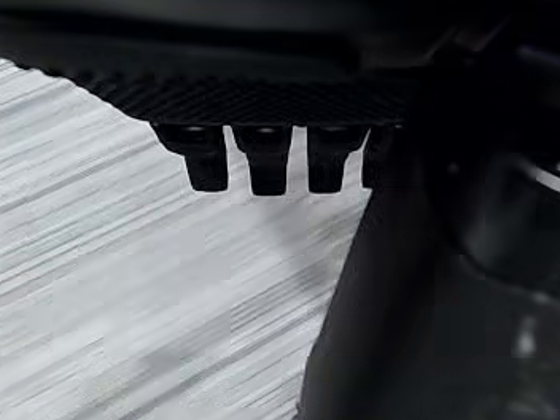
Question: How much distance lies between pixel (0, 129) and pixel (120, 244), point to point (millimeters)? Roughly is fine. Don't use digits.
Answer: two hundred thirty-nine millimetres

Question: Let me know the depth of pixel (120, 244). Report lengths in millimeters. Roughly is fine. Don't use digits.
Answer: six hundred forty-four millimetres

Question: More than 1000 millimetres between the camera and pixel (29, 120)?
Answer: no

